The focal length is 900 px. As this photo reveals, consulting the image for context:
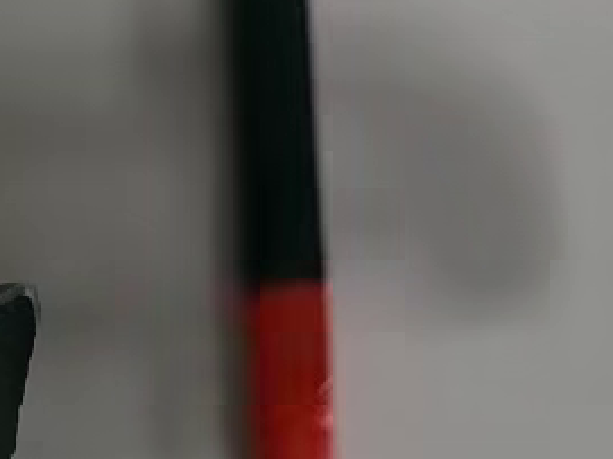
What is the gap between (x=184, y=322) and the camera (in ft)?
0.397

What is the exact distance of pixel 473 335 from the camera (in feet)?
0.429

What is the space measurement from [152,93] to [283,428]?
47 mm

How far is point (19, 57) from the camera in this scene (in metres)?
0.115

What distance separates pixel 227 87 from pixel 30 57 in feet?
0.086

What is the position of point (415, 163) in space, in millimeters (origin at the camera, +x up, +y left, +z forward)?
(9, -16, 129)

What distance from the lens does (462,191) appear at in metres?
0.131

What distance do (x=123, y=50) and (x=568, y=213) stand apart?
0.068 m

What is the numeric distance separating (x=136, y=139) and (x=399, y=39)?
1.56 inches

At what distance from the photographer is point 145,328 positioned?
0.120 m

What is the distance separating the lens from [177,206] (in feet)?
0.397

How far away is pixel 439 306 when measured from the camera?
130mm

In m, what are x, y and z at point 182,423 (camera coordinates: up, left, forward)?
(-0.026, 0.017, 0.121)

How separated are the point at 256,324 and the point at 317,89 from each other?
0.034 meters

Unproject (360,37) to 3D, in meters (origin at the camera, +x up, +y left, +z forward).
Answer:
(0.027, -0.008, 0.127)

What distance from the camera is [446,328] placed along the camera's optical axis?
0.130 metres

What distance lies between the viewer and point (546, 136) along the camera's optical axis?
0.134 meters
